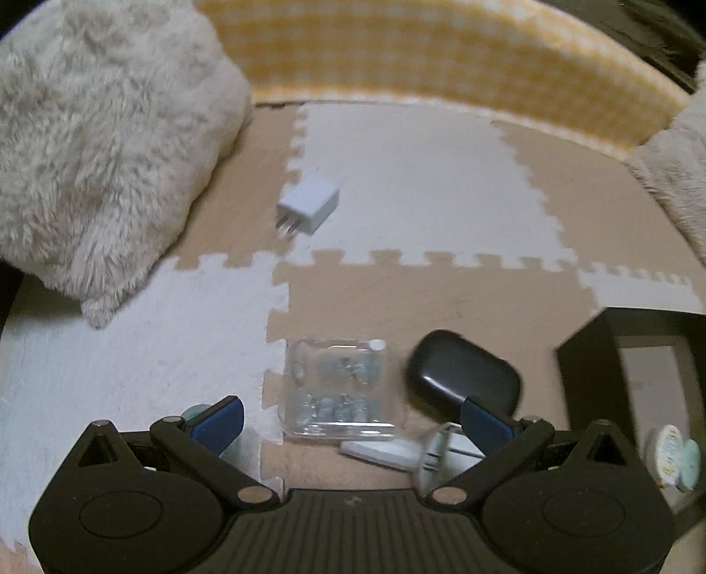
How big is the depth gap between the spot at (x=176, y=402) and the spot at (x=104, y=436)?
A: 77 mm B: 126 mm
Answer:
B
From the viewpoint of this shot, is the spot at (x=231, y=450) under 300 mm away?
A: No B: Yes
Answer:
B
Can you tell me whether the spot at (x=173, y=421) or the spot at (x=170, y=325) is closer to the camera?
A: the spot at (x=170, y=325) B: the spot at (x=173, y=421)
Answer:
B
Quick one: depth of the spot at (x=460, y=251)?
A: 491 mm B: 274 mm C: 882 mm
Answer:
B
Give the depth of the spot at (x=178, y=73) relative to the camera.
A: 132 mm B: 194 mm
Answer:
B
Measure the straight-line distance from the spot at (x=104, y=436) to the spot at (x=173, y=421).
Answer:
26 mm
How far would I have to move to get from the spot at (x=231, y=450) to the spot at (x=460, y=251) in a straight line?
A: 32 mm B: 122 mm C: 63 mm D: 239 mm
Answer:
D
